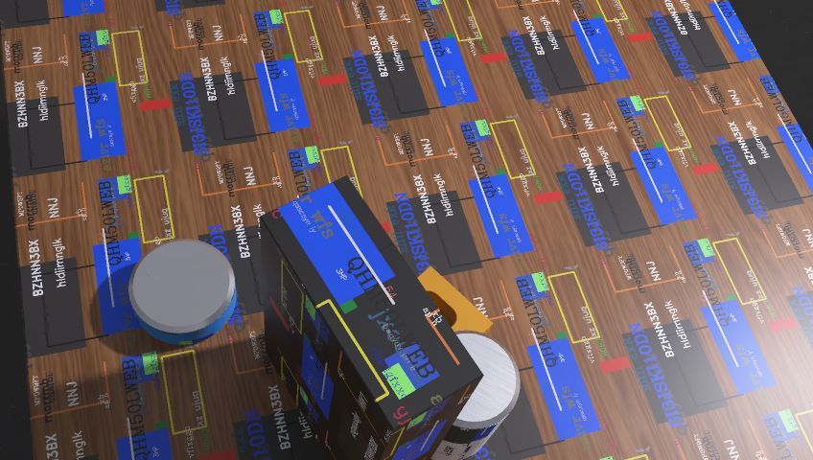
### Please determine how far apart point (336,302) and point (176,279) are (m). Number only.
0.257

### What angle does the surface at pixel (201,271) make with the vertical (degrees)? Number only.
90

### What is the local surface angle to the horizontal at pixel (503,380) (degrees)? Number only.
0

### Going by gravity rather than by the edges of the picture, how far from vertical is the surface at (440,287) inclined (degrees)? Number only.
89

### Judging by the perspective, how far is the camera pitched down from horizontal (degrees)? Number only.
61

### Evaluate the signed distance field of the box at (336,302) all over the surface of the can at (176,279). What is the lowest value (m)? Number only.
0.041

